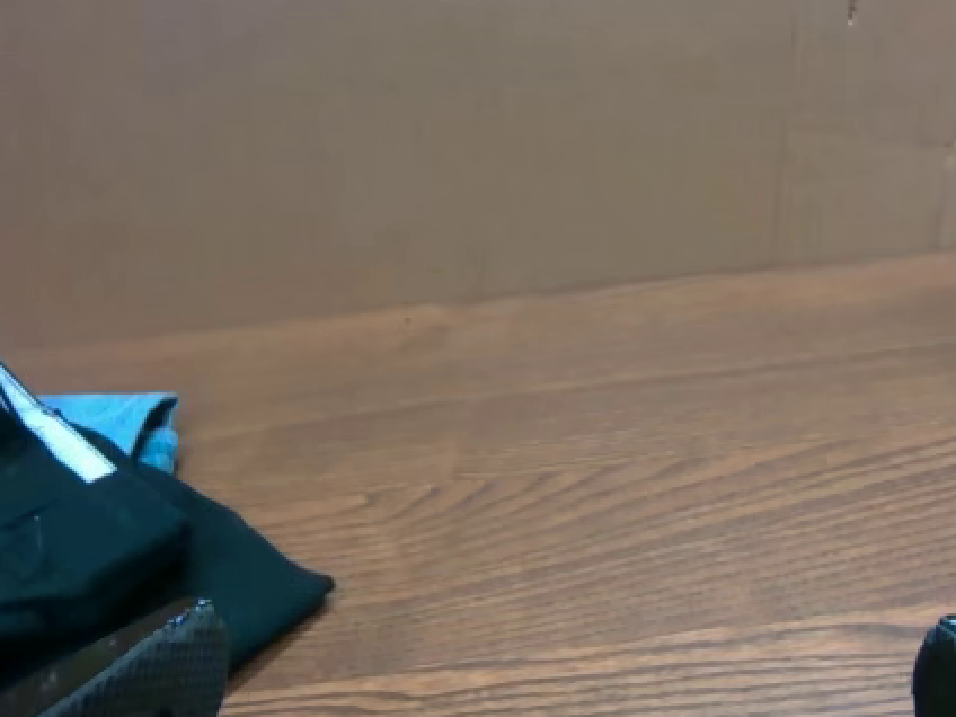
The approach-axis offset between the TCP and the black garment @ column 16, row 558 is 5 inches.
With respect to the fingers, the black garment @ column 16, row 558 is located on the left.
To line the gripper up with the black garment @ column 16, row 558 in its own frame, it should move 8 inches left and 4 inches down.
